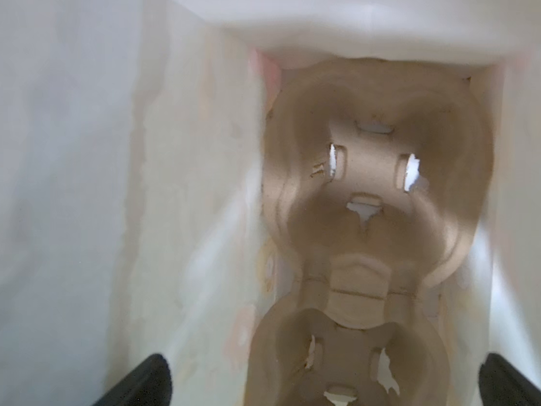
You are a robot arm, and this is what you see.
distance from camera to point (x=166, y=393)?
about 4.1 in
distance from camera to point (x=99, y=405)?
about 3.2 in
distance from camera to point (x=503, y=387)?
about 3.1 in
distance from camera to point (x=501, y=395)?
about 3.2 in
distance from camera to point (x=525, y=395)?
about 2.8 in
